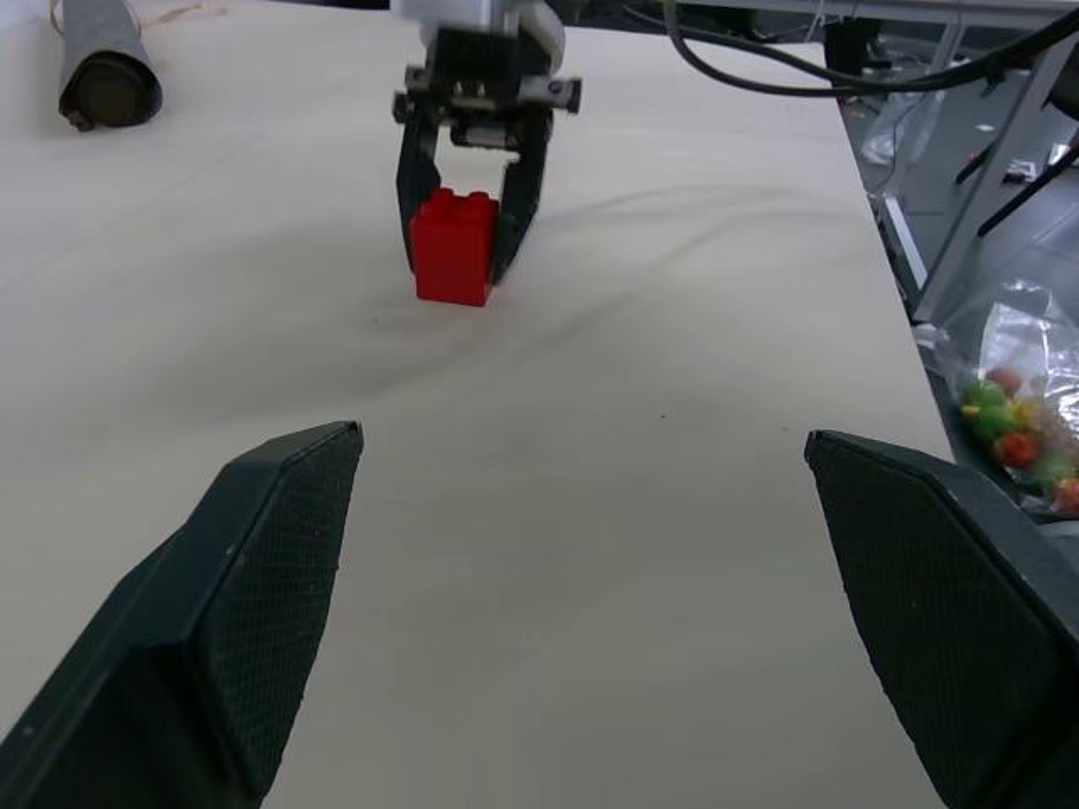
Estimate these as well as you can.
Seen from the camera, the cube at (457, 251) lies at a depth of 28.1 cm.
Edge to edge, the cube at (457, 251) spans 3.4 cm.
